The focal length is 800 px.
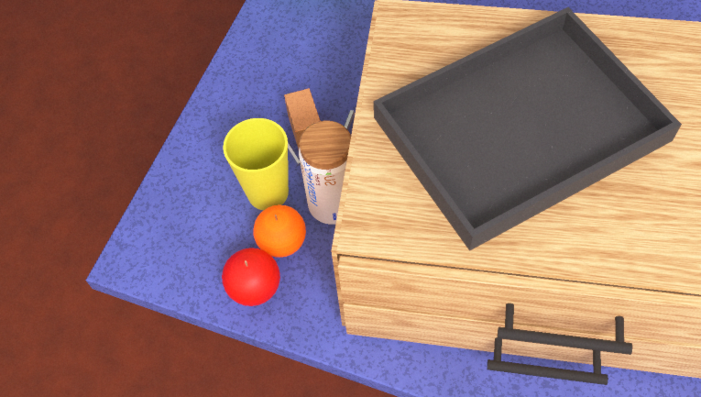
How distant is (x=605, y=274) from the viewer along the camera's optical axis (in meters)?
0.732

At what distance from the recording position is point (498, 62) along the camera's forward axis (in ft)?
2.807

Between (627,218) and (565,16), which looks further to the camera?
(565,16)

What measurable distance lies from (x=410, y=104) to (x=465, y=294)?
207mm

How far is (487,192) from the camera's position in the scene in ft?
2.549

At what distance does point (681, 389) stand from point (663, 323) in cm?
15.7

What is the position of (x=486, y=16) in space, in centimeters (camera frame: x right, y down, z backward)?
(15.1, -20.4, -89.3)

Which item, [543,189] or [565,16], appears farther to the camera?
[565,16]

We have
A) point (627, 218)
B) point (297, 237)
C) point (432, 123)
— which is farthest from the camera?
point (297, 237)

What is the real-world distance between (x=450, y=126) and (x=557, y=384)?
311mm

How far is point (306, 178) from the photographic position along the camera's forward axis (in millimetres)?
914

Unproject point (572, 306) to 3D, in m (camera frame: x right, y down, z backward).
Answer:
(0.210, 0.102, -0.757)

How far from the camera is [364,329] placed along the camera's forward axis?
89.2 cm

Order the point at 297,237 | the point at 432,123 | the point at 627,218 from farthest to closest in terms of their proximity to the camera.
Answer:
1. the point at 297,237
2. the point at 432,123
3. the point at 627,218

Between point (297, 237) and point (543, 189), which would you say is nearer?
point (543, 189)

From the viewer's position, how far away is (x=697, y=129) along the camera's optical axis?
80.6cm

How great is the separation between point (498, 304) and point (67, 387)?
124.9cm

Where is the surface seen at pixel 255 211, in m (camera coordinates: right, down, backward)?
(-0.120, 0.016, -1.006)

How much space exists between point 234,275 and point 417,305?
21.9cm

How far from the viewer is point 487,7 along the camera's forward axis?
899 millimetres

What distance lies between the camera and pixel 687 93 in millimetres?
828

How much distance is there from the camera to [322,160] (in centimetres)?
87.1

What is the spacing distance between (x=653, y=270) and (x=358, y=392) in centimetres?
105.1
